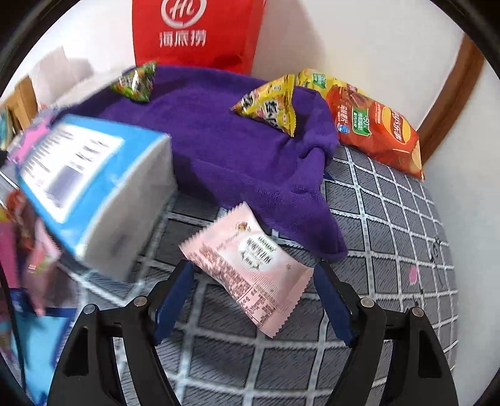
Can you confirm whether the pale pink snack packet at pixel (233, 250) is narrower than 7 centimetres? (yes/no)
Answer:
Yes.
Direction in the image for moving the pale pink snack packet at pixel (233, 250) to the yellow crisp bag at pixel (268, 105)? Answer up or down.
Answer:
Up.
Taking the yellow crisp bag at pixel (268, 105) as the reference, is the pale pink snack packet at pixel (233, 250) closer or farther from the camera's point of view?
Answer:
Closer.
